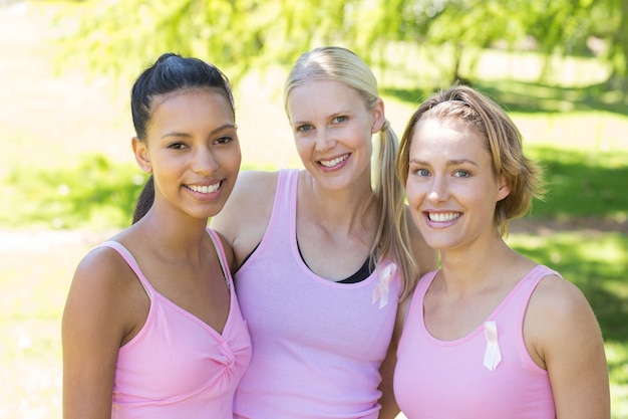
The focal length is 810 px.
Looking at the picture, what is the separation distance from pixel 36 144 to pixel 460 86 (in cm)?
1127

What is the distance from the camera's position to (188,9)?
6.75 m

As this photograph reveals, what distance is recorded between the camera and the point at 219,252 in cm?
304

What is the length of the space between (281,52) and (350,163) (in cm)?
369

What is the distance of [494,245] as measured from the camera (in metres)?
2.83

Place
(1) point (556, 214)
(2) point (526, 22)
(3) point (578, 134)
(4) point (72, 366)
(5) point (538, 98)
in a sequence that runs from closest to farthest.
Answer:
(4) point (72, 366) < (2) point (526, 22) < (1) point (556, 214) < (3) point (578, 134) < (5) point (538, 98)

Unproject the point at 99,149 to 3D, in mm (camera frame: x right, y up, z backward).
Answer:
(-3525, 991, -13289)

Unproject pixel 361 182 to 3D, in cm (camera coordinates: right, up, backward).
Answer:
(20, 11, -340)

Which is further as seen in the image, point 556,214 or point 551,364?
point 556,214

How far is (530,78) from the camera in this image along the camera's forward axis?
2700cm

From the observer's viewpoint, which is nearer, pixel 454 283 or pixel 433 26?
pixel 454 283

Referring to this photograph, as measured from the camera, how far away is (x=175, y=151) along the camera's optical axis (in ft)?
8.71

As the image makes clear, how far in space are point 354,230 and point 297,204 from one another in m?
0.26

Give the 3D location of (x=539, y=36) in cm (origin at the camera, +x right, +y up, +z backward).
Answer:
(193, 147, -690)

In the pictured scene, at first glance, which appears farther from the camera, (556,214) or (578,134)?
(578,134)

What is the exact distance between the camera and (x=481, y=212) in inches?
109

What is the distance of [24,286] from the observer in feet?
24.9

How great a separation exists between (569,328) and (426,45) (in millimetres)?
5664

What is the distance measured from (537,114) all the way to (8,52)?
12.8 metres

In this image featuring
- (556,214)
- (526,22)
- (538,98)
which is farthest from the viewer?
(538,98)

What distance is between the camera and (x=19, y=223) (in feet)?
31.4

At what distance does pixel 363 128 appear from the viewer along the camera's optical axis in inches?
126

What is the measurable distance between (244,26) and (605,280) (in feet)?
14.9
